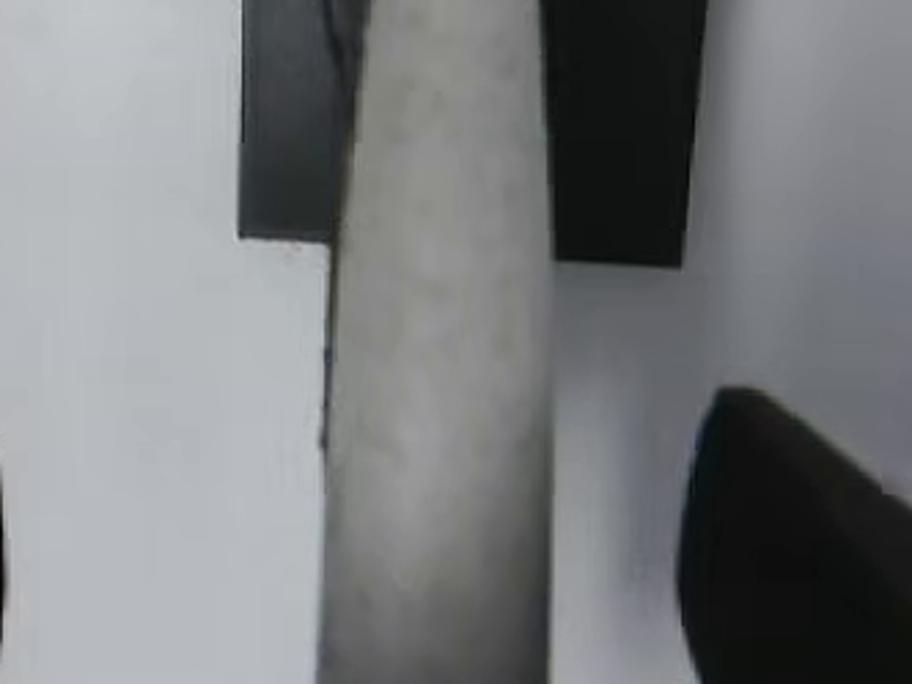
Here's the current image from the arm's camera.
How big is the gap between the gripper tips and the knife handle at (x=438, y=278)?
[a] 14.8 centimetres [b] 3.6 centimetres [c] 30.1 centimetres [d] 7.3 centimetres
b
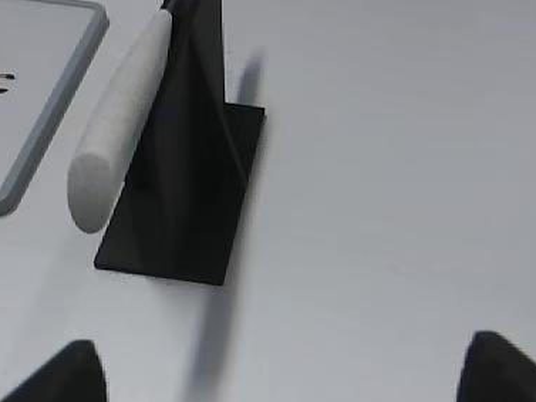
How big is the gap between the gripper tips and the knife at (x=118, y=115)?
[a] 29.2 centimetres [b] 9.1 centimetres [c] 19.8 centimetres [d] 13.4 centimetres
c
